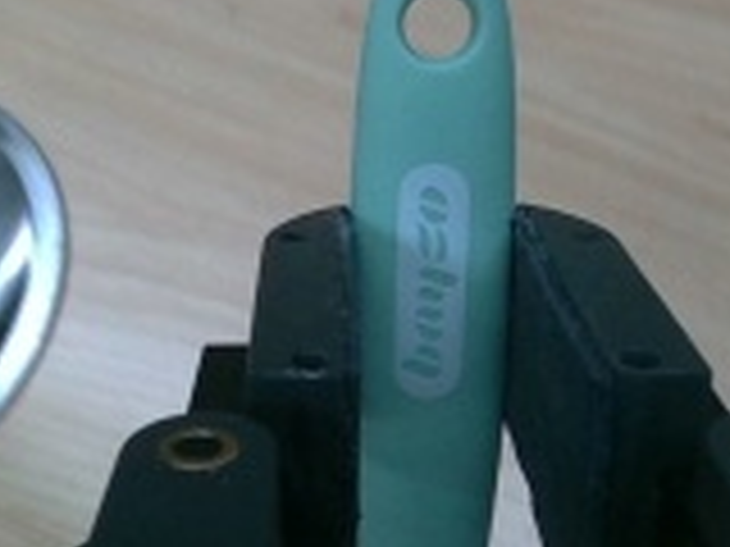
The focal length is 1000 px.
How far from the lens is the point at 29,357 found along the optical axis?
0.277 m

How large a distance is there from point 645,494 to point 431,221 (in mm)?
33

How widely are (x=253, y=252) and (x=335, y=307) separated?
20.3cm

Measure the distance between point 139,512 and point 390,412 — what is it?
1.69 inches

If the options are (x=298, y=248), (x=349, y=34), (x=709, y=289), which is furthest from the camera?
(x=349, y=34)

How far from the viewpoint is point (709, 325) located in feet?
0.864

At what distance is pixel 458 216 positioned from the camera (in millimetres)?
96

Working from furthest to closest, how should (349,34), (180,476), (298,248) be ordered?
(349,34)
(298,248)
(180,476)

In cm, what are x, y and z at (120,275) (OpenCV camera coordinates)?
(-7.1, 0.0, 28.6)

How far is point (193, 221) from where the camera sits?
0.292 metres

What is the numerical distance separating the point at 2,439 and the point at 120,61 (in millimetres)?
127

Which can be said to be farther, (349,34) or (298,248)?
(349,34)

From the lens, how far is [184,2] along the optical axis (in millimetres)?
328

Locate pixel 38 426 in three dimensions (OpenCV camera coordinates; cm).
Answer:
(-8.8, 4.1, 26.9)

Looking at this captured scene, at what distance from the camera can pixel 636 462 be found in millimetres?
76

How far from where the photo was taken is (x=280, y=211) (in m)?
0.290

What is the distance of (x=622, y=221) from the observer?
27.8 cm

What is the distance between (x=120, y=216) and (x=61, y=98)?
52 millimetres

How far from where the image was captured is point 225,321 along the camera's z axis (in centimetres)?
27.7

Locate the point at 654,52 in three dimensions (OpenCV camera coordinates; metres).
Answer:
(0.088, -0.068, 0.301)

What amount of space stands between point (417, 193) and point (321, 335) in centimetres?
2.2

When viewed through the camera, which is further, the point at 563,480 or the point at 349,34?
the point at 349,34

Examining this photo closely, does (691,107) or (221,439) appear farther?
(691,107)
